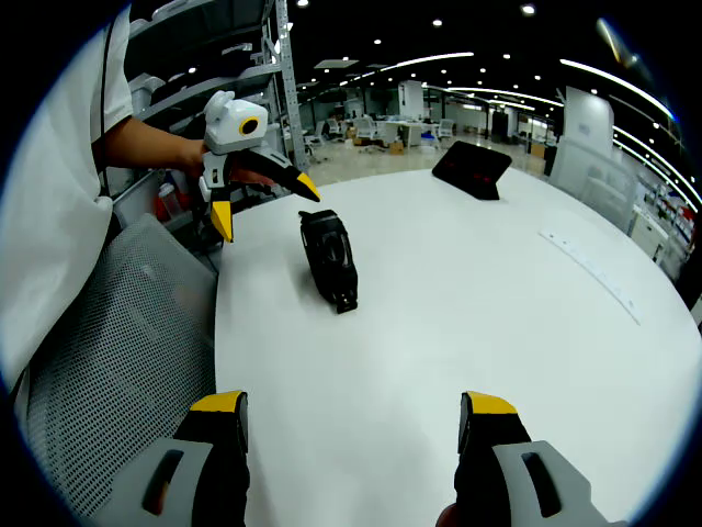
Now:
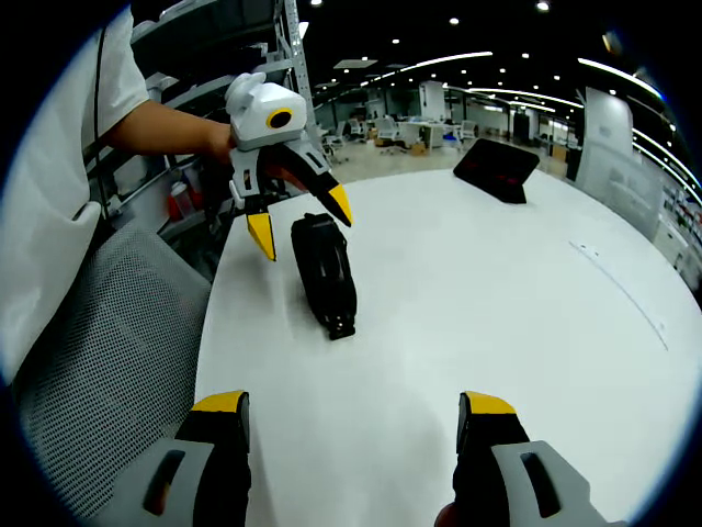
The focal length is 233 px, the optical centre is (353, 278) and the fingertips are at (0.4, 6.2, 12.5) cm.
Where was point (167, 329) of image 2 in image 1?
[181, 318]
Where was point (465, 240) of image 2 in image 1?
[445, 233]
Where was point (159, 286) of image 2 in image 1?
[169, 277]
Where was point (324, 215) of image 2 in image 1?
[327, 211]
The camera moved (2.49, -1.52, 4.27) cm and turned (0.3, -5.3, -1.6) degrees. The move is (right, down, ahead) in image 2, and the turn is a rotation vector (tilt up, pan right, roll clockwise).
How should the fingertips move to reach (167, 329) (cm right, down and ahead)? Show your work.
In image 1: (181, 318)
Lens distortion: too large to triangulate
Estimated depth ≈ 20.0 cm
Right of the camera ≈ -21.5 cm
Down from the camera ≈ 5.9 cm
Offset = (right, down, depth) − fingertips = (-21.5, 5.9, 20.0) − (0.4, 6.2, 12.5) = (-21.9, -0.3, 7.5) cm
If I closed now, would that point be between the fingertips? no
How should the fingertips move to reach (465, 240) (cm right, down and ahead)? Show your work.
In image 1: (445, 233)
Lens distortion: small
With the camera's turn undone = (445, 233) rotated by (-0.3, 5.3, 1.6) degrees = (472, 235)
Disparity in x = 472 − 465 = 7 px, too small to triangulate
Estimated depth ≈ 29.2 cm
Right of the camera ≈ 15.5 cm
Down from the camera ≈ -5.2 cm
Offset = (right, down, depth) − fingertips = (15.5, -5.2, 29.2) − (0.4, 6.2, 12.5) = (15.1, -11.4, 16.7) cm
If I closed now, would that point be between the fingertips? no
